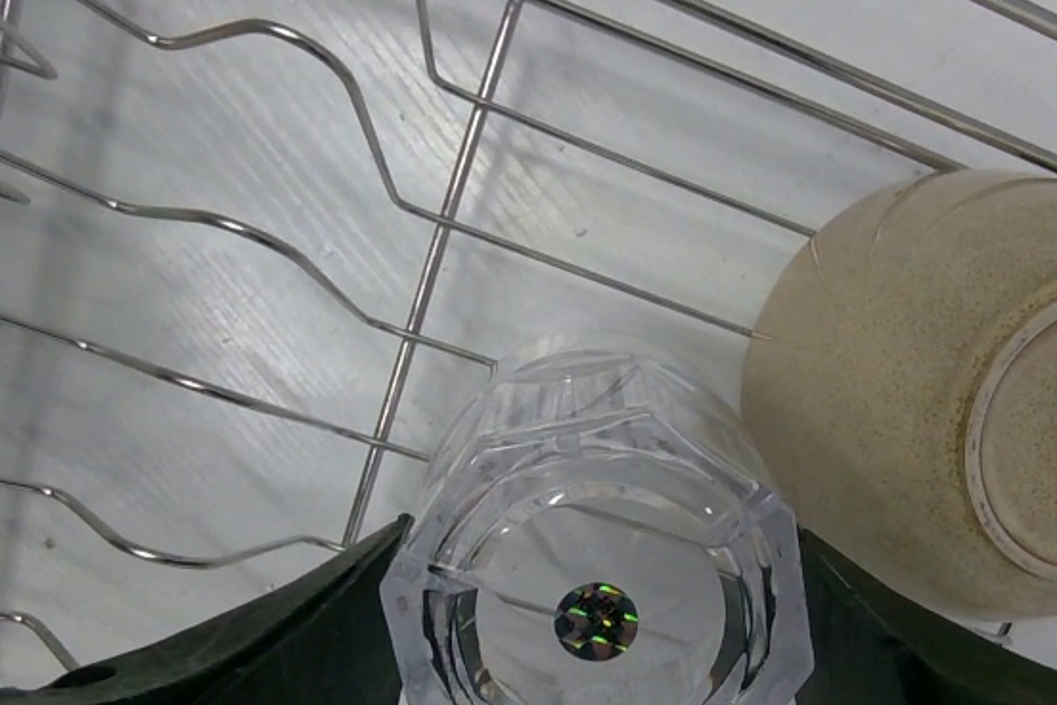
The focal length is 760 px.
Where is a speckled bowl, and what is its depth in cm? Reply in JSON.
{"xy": [983, 380], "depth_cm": 14.2}
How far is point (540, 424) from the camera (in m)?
0.12
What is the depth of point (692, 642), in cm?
12.1
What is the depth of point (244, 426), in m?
0.22
